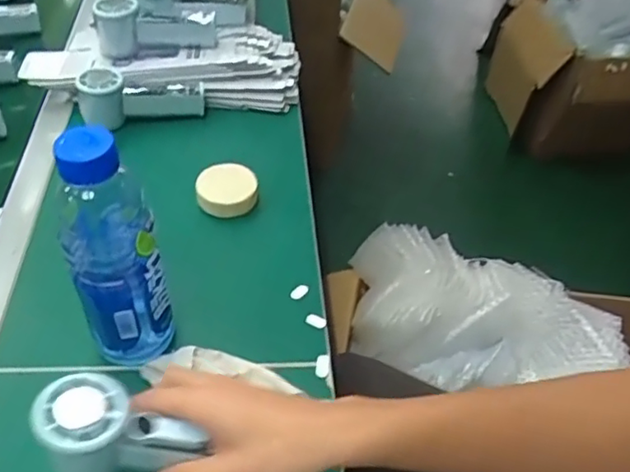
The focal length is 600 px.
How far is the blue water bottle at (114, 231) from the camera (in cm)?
45.9
